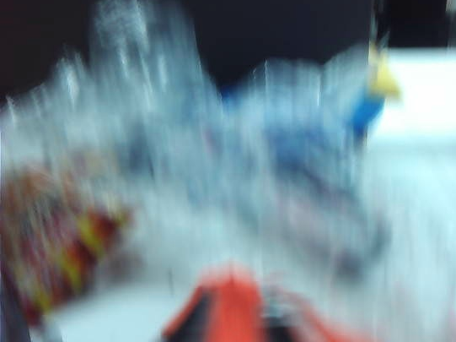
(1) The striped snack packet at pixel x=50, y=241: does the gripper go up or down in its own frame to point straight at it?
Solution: In the tool frame, the vertical direction toward the striped snack packet at pixel x=50, y=241 is down.
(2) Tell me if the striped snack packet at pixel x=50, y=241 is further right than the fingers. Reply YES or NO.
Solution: NO
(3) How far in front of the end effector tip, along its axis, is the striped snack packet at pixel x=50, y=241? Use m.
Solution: In the gripper's forward direction, the gap from the tips to the striped snack packet at pixel x=50, y=241 measures 0.220 m.
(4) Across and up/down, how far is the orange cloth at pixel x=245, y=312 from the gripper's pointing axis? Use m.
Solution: The sideways and vertical offset from the gripper's axis to the orange cloth at pixel x=245, y=312 is 0.021 m left and 0.243 m down.
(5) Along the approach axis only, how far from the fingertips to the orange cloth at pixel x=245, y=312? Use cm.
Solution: Moving straight along its axis, the tool tip reaches the level of the orange cloth at pixel x=245, y=312 after 15.8 cm.
